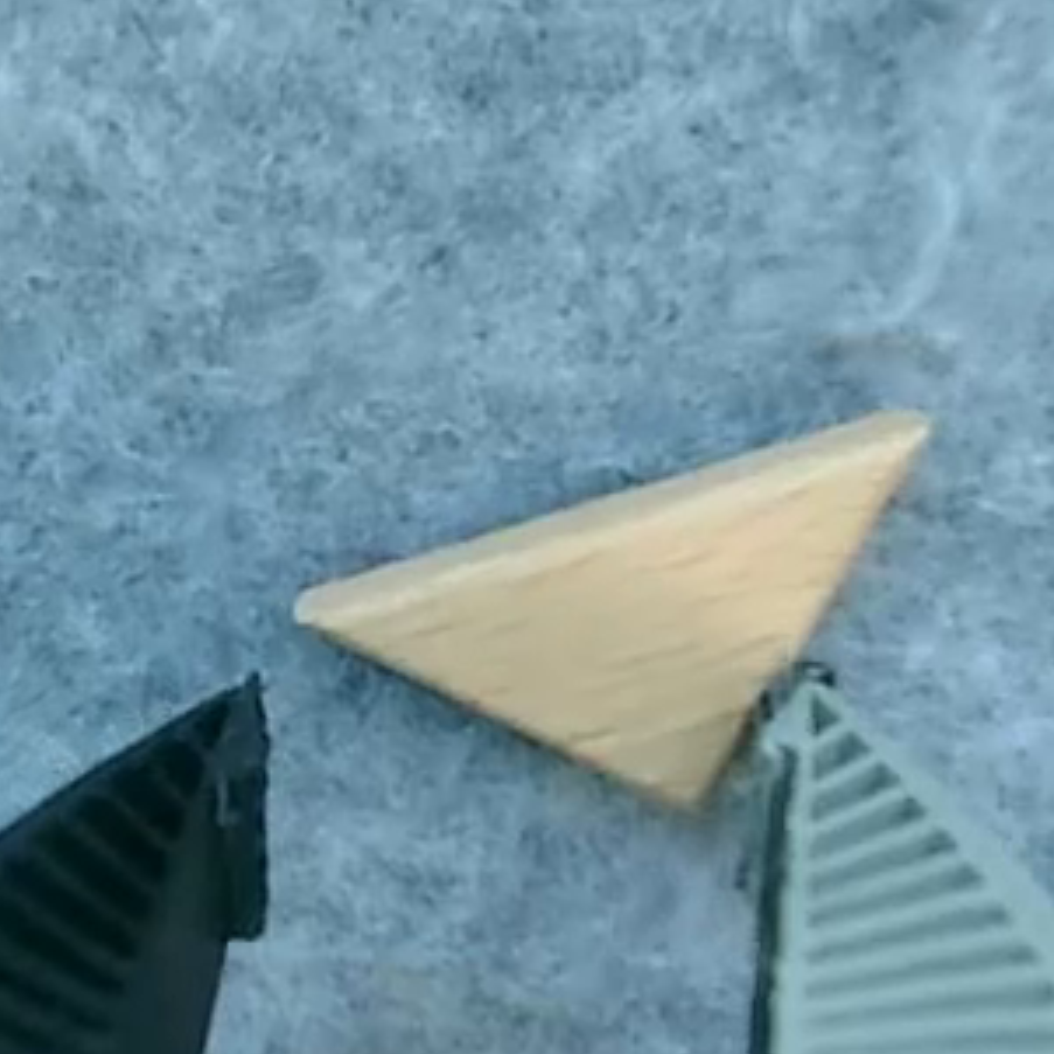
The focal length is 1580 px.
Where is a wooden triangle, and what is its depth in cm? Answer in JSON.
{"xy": [639, 625], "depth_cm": 11.9}
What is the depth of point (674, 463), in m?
0.124
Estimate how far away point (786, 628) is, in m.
0.119
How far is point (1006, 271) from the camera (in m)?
0.118
